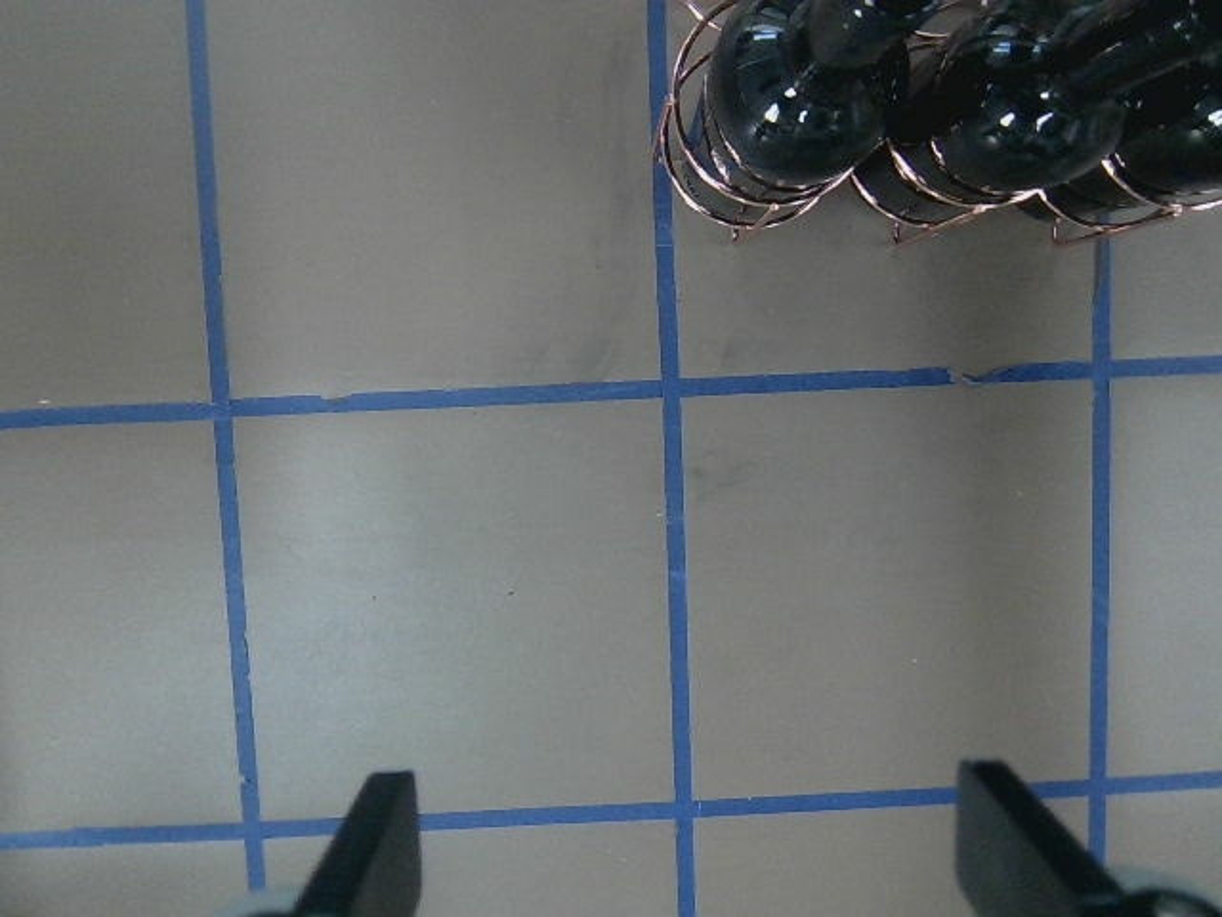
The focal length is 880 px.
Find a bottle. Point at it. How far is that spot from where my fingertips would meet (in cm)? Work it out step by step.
Where the fingertips would meet: pixel (682, 784), depth ~ 16.0 cm
Bottle: pixel (808, 75), depth ~ 29.5 cm
Forward = object depth - fingertip depth = 29.5 - 16.0 = 13.5 cm
Right of the fingertips ~ 5.1 cm
Down from the fingertips ~ -18.6 cm
Distance = sqrt(forward**2 + right**2 + down**2) = sqrt(13.5**2 + 5.1**2 + (-18.6)**2) = 23.5 cm
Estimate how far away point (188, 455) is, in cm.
48.0
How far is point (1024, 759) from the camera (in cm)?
50.2
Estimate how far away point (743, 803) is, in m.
0.502
